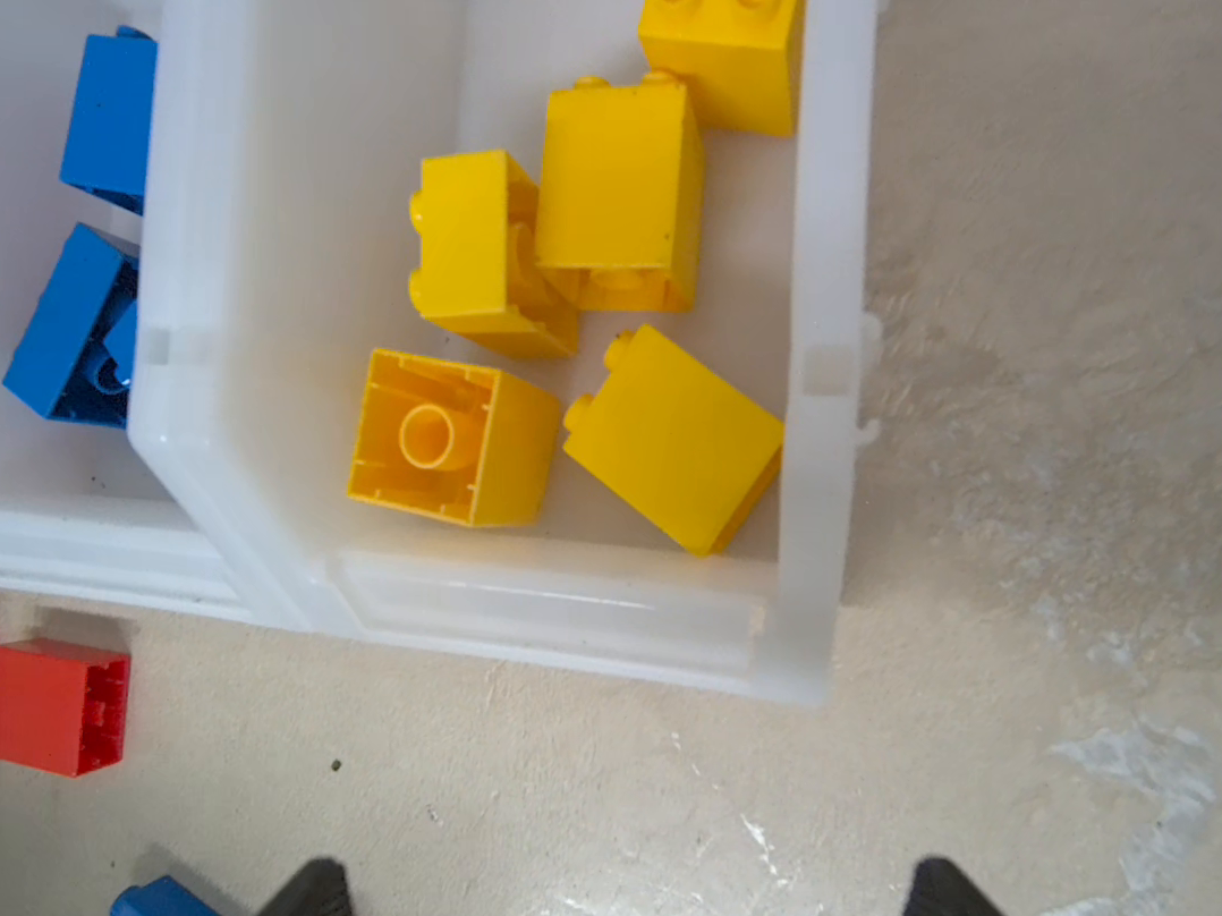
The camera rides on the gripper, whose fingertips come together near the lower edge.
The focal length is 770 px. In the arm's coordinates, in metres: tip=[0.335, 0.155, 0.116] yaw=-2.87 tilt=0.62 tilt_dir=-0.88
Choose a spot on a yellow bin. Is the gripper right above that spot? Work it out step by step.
Yellow bin: pixel (565, 619)
Spot straight below the gripper: (732, 733)
Offset right in the image: about -0.028 m
Offset up in the image: about 0.029 m
Image right, in the arm's axes = (cos(yaw), sin(yaw)) = (cos(-2.87), sin(-2.87)) = (-0.963, -0.268)
Image up, in the arm's axes = (-sin(yaw), cos(yaw)) = (0.268, -0.963)
Move = offset right * image right + offset up * image up = -0.028 * (-0.963, -0.268) + 0.029 * (0.268, -0.963) = (0.035, -0.020) m
Target = tip + move = (0.335, 0.155) + (0.035, -0.020) = (0.370, 0.135) m
Length of the move = sqrt(0.035^2 + (-0.020)^2) = 0.040 m
Lined up (within 0.02 m)? 0.040 >= 0.02, so no
